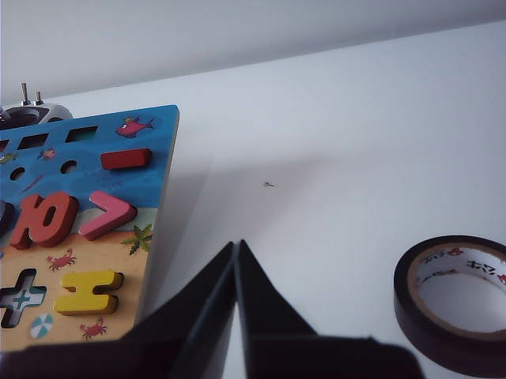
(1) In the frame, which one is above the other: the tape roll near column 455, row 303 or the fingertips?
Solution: The fingertips
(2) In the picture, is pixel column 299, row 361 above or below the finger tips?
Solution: Below
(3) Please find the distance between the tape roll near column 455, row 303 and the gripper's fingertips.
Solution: Around 0.114 metres
